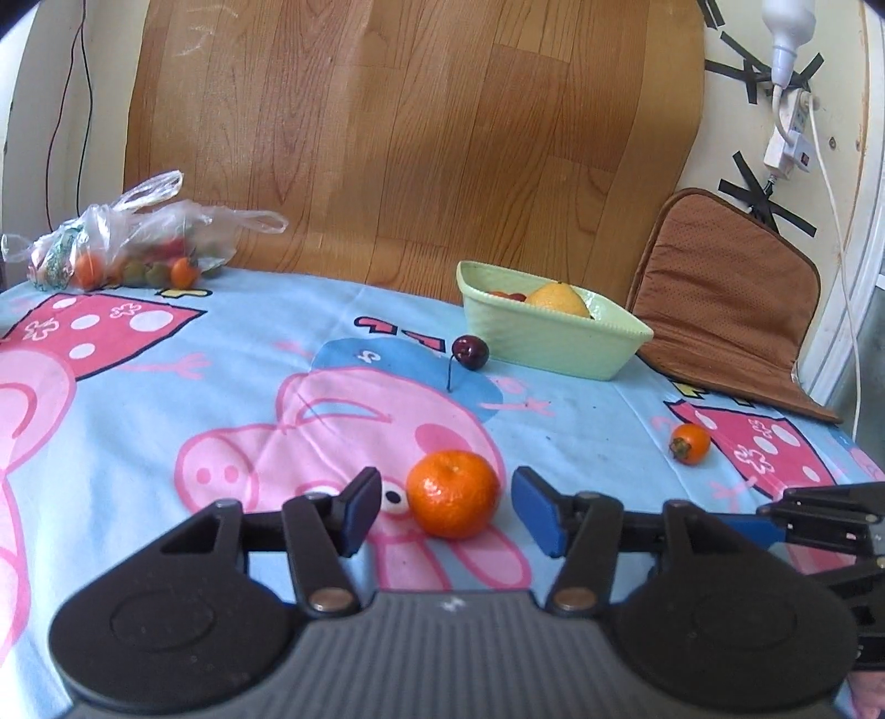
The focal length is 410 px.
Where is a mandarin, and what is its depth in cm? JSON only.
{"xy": [452, 494], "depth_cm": 15.1}
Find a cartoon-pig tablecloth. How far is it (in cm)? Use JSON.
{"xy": [166, 354], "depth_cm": 22.5}
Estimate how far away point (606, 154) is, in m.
0.41
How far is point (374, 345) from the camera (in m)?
0.30
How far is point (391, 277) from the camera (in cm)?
47.0
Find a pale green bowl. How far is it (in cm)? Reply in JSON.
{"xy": [548, 343], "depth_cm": 31.3}
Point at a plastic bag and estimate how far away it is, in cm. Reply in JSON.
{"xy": [133, 238], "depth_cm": 29.5}
